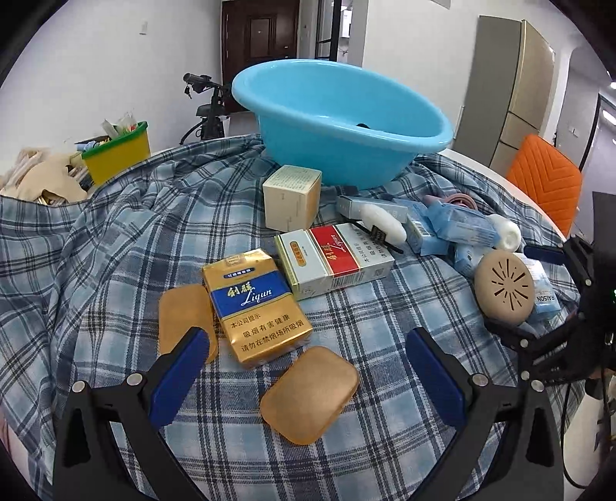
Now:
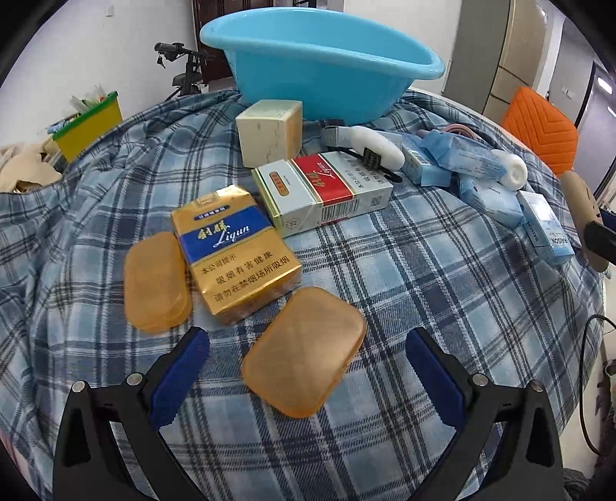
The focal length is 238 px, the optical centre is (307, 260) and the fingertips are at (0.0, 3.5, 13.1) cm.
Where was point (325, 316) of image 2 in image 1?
[328, 370]
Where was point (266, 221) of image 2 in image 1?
[285, 286]
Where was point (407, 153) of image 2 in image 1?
[411, 225]
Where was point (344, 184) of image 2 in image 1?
[353, 258]
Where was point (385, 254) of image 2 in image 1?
[382, 319]
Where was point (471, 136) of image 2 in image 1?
[472, 204]
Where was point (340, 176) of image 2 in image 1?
[350, 250]
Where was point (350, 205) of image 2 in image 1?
[357, 275]
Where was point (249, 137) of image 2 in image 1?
[273, 202]
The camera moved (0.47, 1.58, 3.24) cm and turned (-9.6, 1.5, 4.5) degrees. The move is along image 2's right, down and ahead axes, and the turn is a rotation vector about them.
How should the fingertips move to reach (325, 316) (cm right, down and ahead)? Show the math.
Same point in image 1: (328, 370)
Lens distortion: small
Without the rotation = (328, 370) rotated by (9.6, -1.5, -4.5) degrees = (327, 323)
Shift in y = 323 − 316 = 7 px, too small to triangulate
Depth by eye ≈ 10.9 cm
Right of the camera = (x − centre x) × depth ÷ focal length = (325 − 307) × 10.9 ÷ 238 = 0.8 cm
Down from the camera = (y − centre y) × depth ÷ focal length = (316 − 260) × 10.9 ÷ 238 = 2.6 cm
Offset = (right, down, depth) − fingertips = (0.8, 2.6, 10.9) − (0.0, 3.5, 13.1) = (0.8, -0.9, -2.2) cm
Is that point where the fingertips would close? maybe
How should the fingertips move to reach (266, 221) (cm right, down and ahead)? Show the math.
Same point in image 1: (285, 286)
Lens distortion: too large to triangulate
Depth by eye ≈ 14.1 cm
Right of the camera = (x − centre x) × depth ÷ focal length = (266 − 307) × 14.1 ÷ 238 = -2.4 cm
Down from the camera = (y − centre y) × depth ÷ focal length = (221 − 260) × 14.1 ÷ 238 = -2.3 cm
Offset = (right, down, depth) − fingertips = (-2.4, -2.3, 14.1) − (0.0, 3.5, 13.1) = (-2.4, -5.8, 1.0) cm
Is that point where the fingertips would close? no
